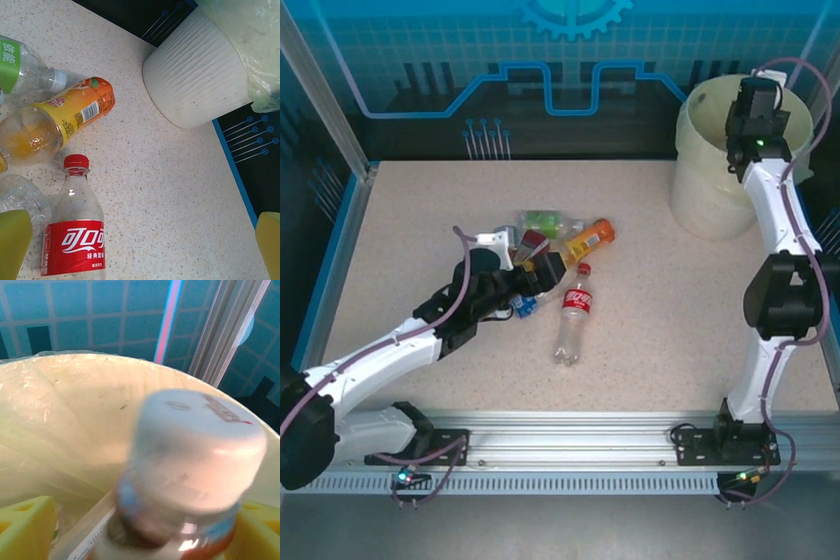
- In the end effector's frame, what is the left/right and up/down move toward the blurred white-capped bottle at <194, 449>?
- Right 1.6 centimetres, up 3.8 centimetres
